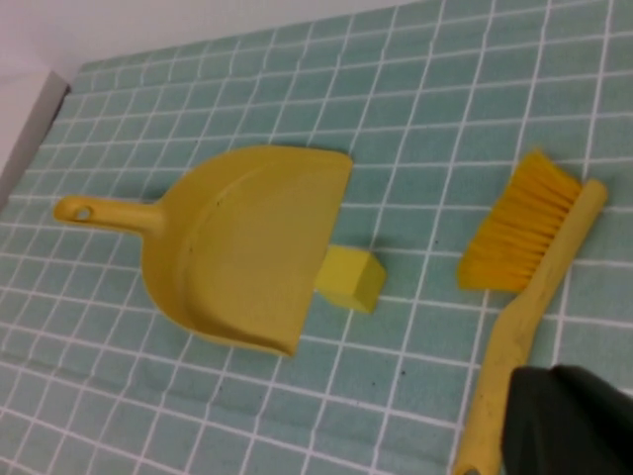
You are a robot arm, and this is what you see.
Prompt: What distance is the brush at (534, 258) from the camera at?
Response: It's about 39.5 cm away.

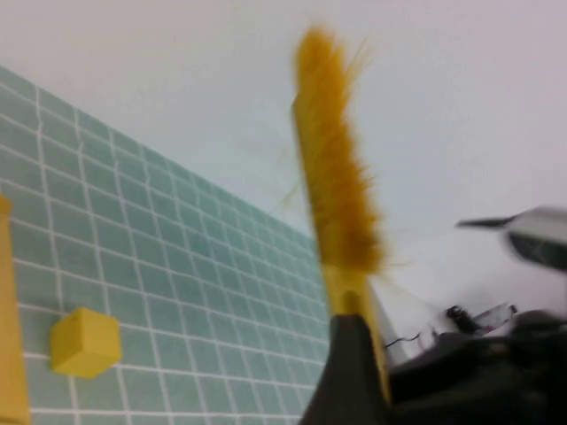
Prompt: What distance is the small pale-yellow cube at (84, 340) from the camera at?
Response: It's about 39.6 cm away.

